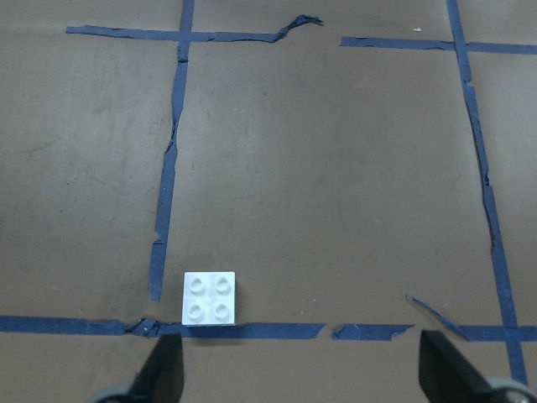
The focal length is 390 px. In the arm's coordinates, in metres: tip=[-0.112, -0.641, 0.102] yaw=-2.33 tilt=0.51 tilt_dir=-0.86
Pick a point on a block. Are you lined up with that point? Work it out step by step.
Block: at (207, 290)
Spot straight below the gripper: (282, 350)
Gap right in the picture ≈ -0.046 m
Gap up in the picture ≈ 0.034 m
Picture right, in the arm's axes = (cos(yaw), sin(yaw)) = (cos(-2.33), sin(-2.33)) = (-0.688, -0.725)
Picture up, in the arm's axes = (-sin(yaw), cos(yaw)) = (0.725, -0.688)
Move = gap right × picture right + gap up × picture up = -0.046 × (-0.688, -0.725) + 0.034 × (0.725, -0.688) = (0.056, 0.010) m
Target = tip + move = (-0.112, -0.641) + (0.056, 0.010) = (-0.056, -0.631) m
Distance to move = √(0.056² + 0.010²) = 0.057 m
Lined up (within 0.02 m)? 0.057 ≥ 0.02, so no
